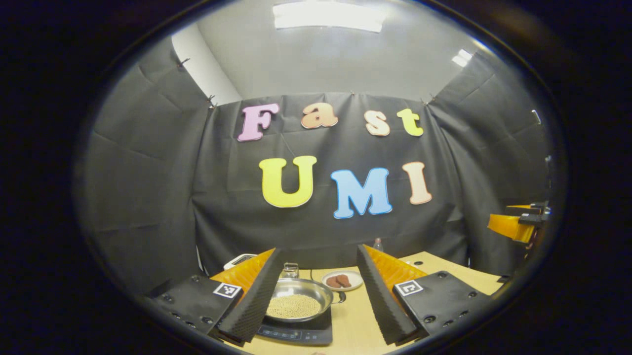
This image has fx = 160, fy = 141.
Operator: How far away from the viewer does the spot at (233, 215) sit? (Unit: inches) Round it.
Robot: The camera is 35in from the spot at (233, 215).
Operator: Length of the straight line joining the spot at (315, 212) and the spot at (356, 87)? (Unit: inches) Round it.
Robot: Around 97in, point to point.
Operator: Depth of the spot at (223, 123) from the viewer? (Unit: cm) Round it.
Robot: Estimated at 110cm.
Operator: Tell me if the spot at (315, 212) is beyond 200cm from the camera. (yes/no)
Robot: no
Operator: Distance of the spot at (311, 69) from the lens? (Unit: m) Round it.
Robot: Roughly 1.94m from the viewpoint.
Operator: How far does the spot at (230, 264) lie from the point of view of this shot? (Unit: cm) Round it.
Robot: It's 55cm away.
